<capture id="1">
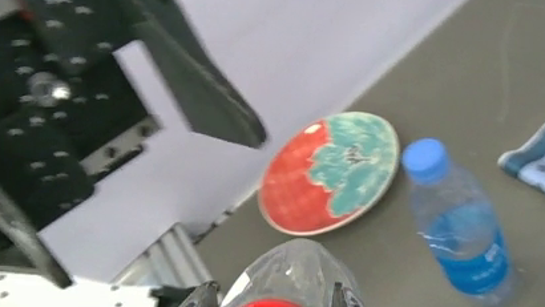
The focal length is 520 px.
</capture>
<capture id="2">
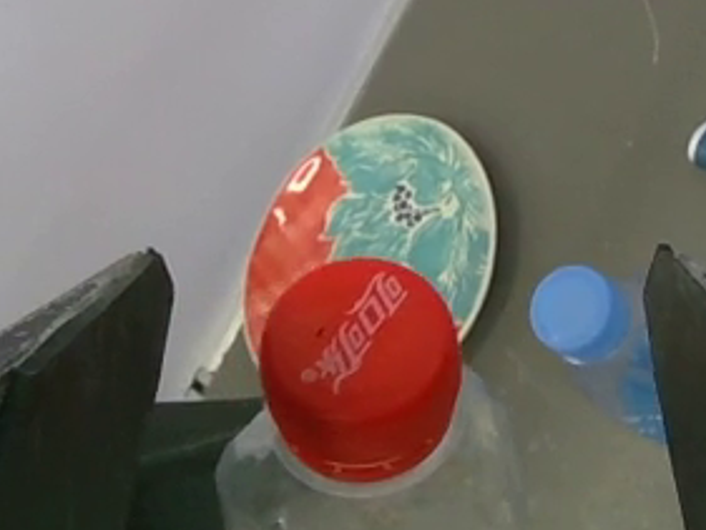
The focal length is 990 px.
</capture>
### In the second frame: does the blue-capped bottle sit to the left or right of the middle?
right

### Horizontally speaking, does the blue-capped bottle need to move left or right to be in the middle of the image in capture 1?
left

